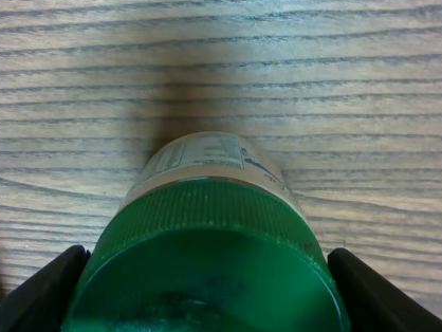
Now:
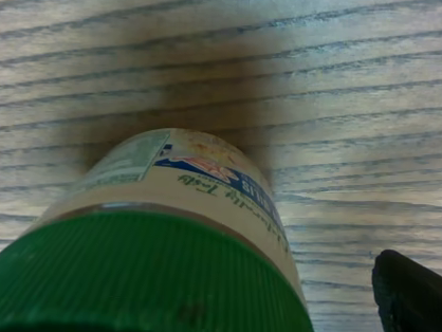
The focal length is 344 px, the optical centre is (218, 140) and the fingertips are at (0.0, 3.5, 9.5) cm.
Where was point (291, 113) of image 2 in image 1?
[295, 129]
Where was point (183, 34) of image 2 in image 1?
[223, 62]
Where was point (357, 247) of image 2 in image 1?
[335, 237]
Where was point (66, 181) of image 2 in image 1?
[114, 167]
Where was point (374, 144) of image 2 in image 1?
[353, 157]
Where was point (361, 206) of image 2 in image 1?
[340, 204]
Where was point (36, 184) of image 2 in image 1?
[89, 167]
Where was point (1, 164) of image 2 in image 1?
[63, 148]
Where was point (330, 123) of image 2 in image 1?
[323, 138]
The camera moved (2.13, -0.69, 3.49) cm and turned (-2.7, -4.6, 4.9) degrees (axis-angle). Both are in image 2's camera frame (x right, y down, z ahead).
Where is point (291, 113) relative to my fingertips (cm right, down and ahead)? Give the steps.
In image 1: (295, 129)
Lens distortion: small
Corrected for the turn = (295, 129) rotated by (2.7, 4.6, -4.9) degrees = (323, 104)
Disparity in x = 323 − 291 = 32 px
Pixels from centre = 323 − 218 = 105 px
Depth = (focal length × move right − pixels from centre × move ahead) / disparity = (344 × 2.13 − 105 × 3.49) / 32 = (732.72 − 366.45) / 32 = 366.27 / 32 = 11.4 cm
Right of the camera = (x − centre x) × depth / focal length = (291 − 218) × 11.4 / 344 = 2.4 cm
Down from the camera = (y − centre y) × depth / focal length = (113 − 140) × 11.4 / 344 = -0.9 cm
From the fingertips = (right, down, depth) − fingertips = (2.4, -0.9, 11.4) − (0.0, 3.5, 9.5) = (2.4, -4.4, 1.9) cm
Between the fingers? no
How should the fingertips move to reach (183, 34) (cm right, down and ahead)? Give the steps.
In image 1: (223, 62)
Lens distortion: small
Corrected for the turn = (223, 62) rotated by (2.7, 4.6, -4.9) degrees = (243, 43)
Disparity in x = 243 − 183 = 60 px
Pixels from centre = 243 − 218 = 25 px
Depth = (focal length × move right − pixels from centre × move ahead) / disparity = (344 × 2.13 − 25 × 3.49) / 60 = (732.72 − 87.25) / 60 = 645.47 / 60 = 10.8 cm
Right of the camera = (x − centre x) × depth / focal length = (183 − 218) × 10.8 / 344 = -1.1 cm
Down from the camera = (y − centre y) × depth / focal length = (34 − 140) × 10.8 / 344 = -3.3 cm
From the fingertips = (right, down, depth) − fingertips = (-1.1, -3.3, 10.8) − (0.0, 3.5, 9.5) = (-1.1, -6.8, 1.3) cm
Between the fingers? no
